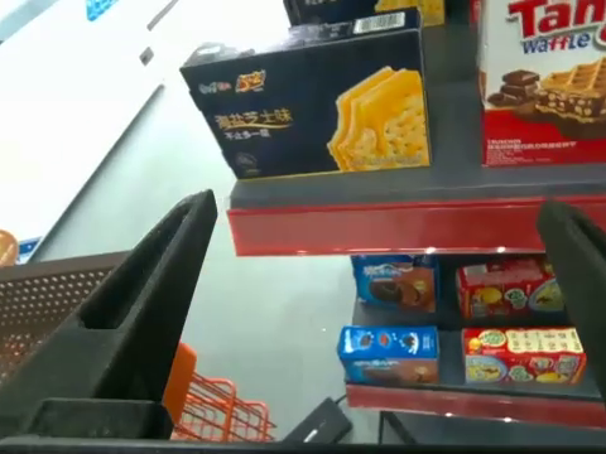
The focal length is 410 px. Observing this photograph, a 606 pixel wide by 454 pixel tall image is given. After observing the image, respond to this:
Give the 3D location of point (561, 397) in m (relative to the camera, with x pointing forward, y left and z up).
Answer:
(0.513, -0.344, -0.228)

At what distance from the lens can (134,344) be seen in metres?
0.083

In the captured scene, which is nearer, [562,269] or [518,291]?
[562,269]

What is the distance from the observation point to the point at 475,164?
0.959 feet

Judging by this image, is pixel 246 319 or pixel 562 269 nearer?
pixel 562 269

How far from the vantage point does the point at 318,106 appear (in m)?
0.282

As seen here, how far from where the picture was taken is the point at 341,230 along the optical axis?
0.319 meters

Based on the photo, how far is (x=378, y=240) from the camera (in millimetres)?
311

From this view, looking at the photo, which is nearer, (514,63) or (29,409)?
(29,409)

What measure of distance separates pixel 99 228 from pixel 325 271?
108.3cm

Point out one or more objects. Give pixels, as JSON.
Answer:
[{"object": "orange wire basket", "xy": [212, 404]}]

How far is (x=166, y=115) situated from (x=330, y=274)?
58.67 inches

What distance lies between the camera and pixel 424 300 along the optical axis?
0.650 metres

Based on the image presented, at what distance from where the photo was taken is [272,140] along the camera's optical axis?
31.5 centimetres

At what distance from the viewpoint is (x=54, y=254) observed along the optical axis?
73.33 inches

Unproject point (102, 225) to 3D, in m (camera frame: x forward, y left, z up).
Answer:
(1.886, 0.866, 0.008)

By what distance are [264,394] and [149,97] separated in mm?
1938

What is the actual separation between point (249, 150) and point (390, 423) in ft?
2.757
